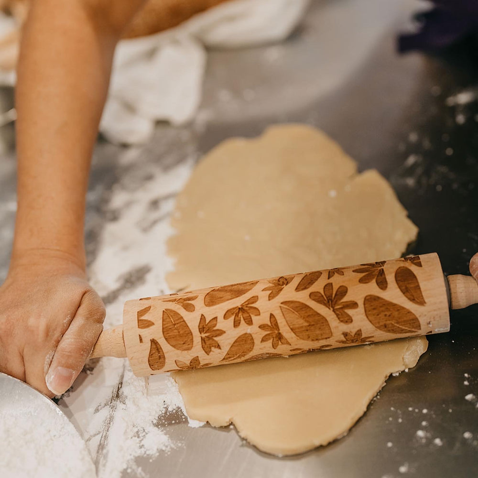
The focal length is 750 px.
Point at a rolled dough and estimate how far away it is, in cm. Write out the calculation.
Pixel: (285, 237)
Opposite edges: (280, 127), (294, 452)
Span in pixels = √((294 − 280)² + (452 − 127)²) = 325 px
Real span ≈ 23.0 cm
Depth = focal length × real span ÷ span in pixels = 750 × 23.0 ÷ 325 = 53.1 cm
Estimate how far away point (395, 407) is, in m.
0.45
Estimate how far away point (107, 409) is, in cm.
47.0
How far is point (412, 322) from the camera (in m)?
0.44
